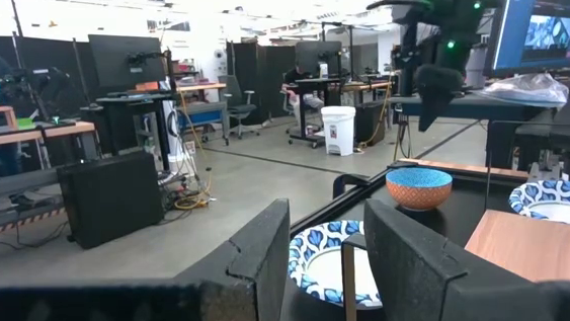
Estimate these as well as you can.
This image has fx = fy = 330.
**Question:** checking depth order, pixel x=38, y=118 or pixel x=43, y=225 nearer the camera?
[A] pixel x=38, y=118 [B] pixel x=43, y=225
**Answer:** [A] pixel x=38, y=118

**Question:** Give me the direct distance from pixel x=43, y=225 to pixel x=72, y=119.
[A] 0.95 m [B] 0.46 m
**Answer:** [A] 0.95 m

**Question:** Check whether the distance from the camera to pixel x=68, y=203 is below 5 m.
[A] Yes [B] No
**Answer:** [A] Yes

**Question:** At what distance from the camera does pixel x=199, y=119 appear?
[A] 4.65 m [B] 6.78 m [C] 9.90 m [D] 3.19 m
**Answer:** [A] 4.65 m

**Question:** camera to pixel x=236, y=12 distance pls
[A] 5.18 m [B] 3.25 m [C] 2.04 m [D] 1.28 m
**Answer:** [A] 5.18 m

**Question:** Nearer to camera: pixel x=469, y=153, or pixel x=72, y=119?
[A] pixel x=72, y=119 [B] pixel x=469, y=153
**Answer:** [A] pixel x=72, y=119

